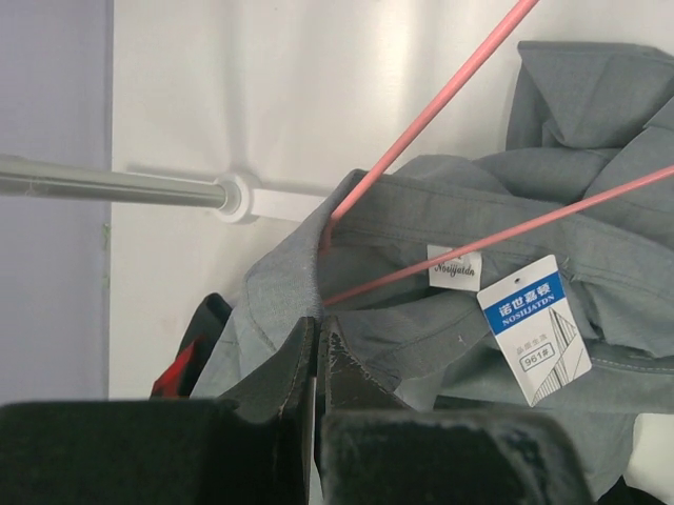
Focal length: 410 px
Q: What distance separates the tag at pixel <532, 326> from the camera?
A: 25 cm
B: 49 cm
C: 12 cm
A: A
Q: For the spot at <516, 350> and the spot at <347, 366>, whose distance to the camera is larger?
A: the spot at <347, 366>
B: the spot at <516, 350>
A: B
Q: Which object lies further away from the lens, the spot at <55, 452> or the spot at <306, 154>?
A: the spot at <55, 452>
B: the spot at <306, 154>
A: B
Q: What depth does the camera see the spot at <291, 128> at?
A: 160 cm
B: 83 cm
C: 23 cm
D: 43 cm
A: D
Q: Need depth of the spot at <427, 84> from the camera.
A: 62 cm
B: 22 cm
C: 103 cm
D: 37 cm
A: D
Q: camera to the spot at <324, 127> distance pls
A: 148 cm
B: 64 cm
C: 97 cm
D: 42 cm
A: D
